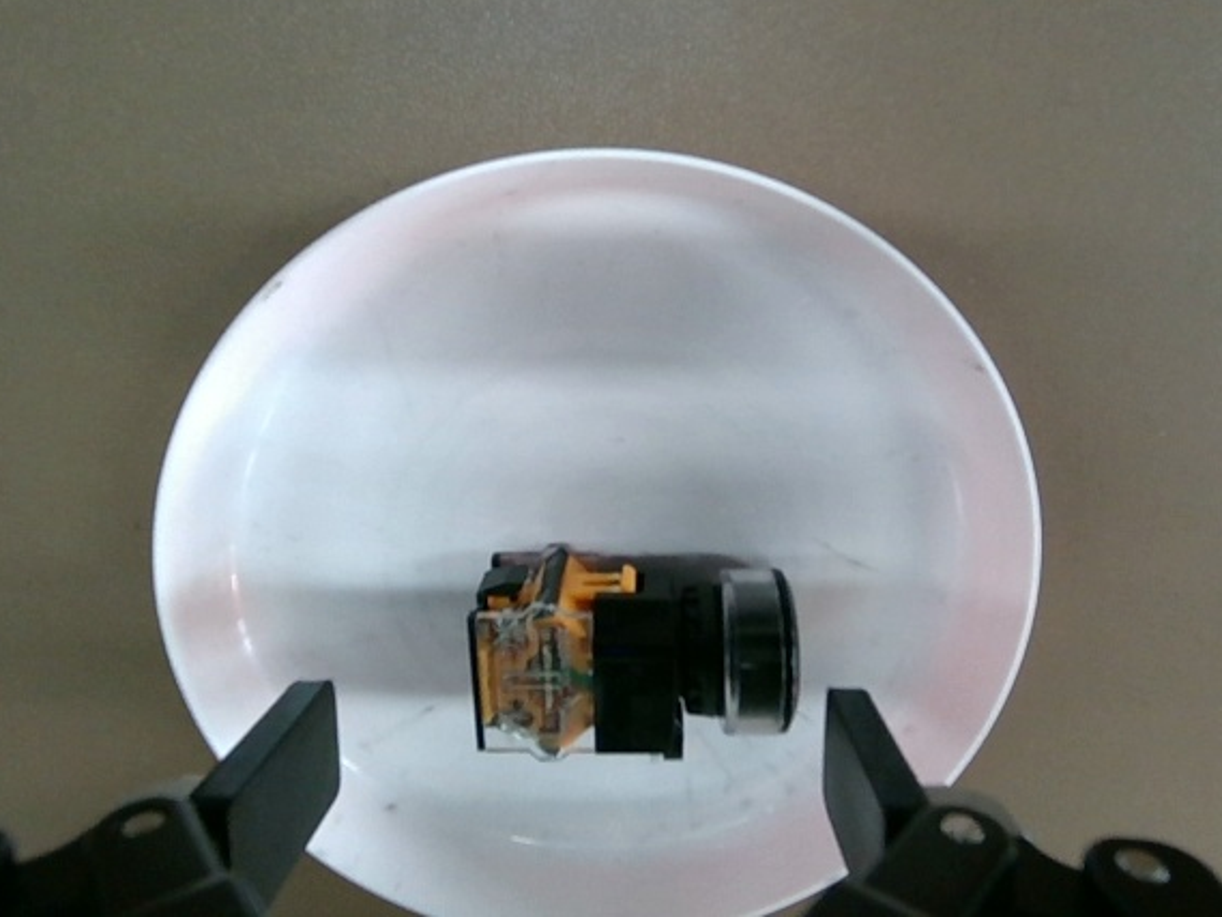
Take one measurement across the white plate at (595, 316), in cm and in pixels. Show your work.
Physical size ≈ 18.0 cm
Opposite edges: (155, 533), (1040, 533)
Size in pixels = 1040 - 155 = 885 px
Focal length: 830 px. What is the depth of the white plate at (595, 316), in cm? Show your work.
Depth = focal length * physical size / size in pixels = 830 * 18.0 / 885 = 16.9 cm
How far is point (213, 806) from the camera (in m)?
0.11
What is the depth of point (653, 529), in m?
0.19
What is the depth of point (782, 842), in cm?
20.4
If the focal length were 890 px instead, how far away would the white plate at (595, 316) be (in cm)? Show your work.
Depth = focal length * physical size / size in pixels = 890 * 18.0 / 885 = 18.1 cm
